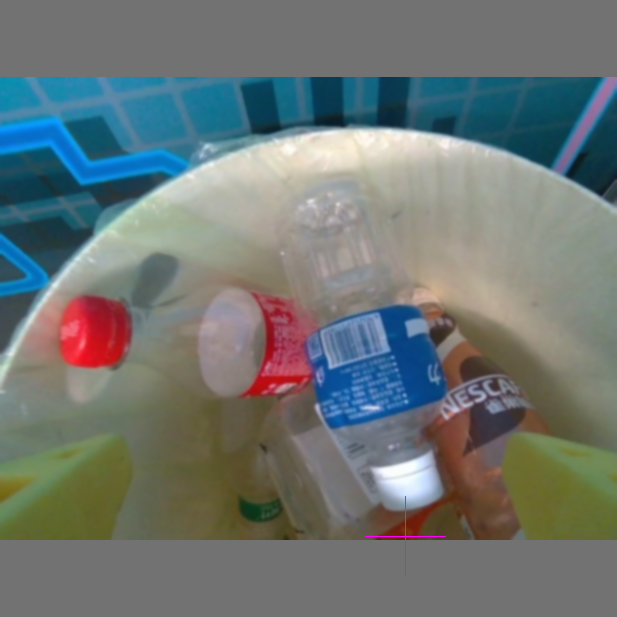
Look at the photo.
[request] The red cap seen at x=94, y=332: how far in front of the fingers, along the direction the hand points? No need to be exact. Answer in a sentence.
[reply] Along the gripper's pointing direction, the red cap seen at x=94, y=332 lies ahead of the fingertips by 66mm.
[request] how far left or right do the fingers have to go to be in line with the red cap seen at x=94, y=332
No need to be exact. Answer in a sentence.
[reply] Laterally, the red cap seen at x=94, y=332 lies away from the gripper tips by 90mm to the left.
